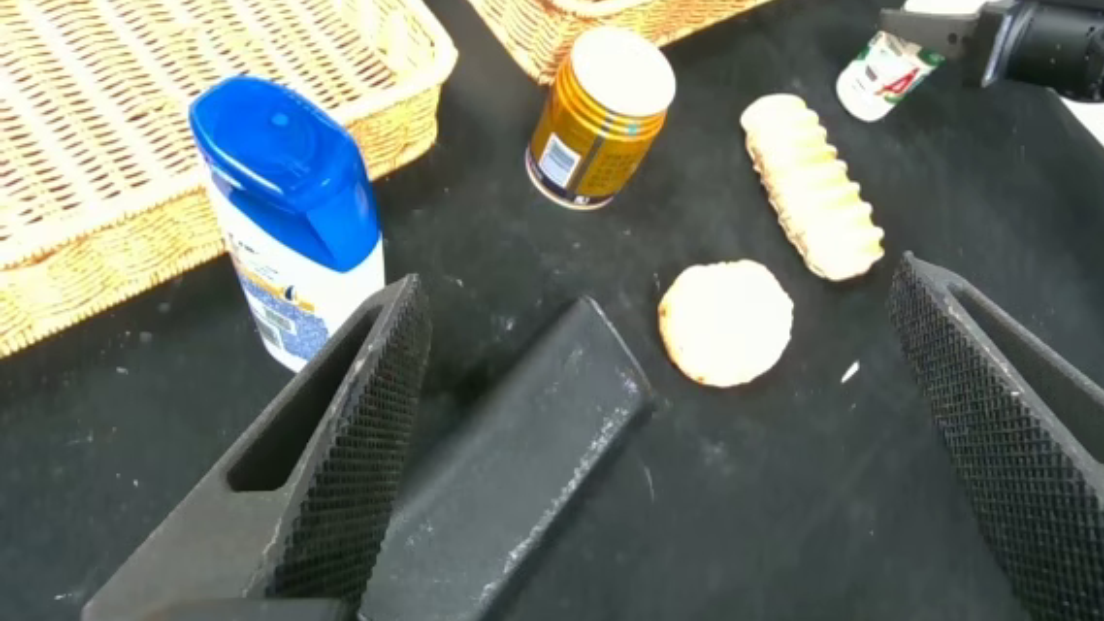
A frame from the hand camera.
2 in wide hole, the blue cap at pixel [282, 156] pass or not yes
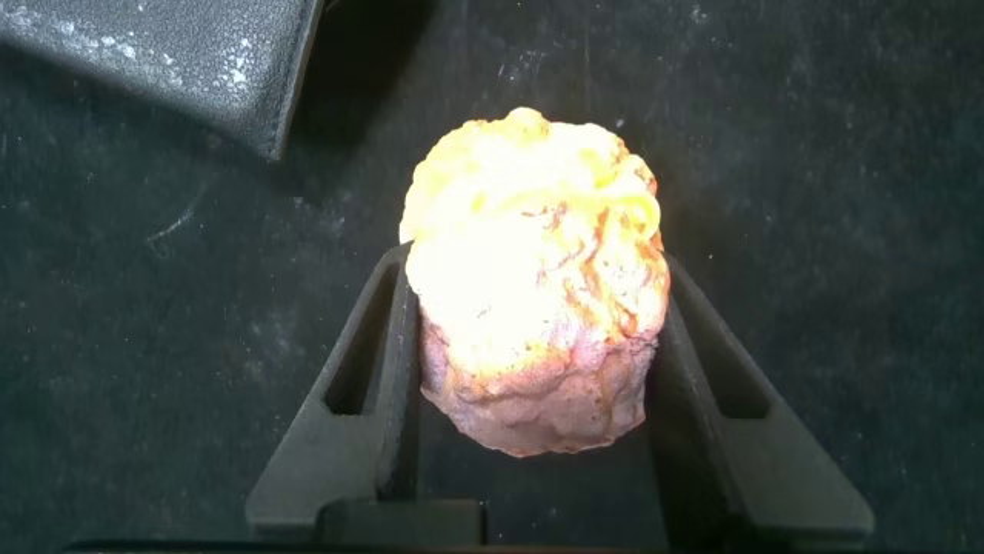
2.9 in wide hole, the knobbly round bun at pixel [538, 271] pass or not yes
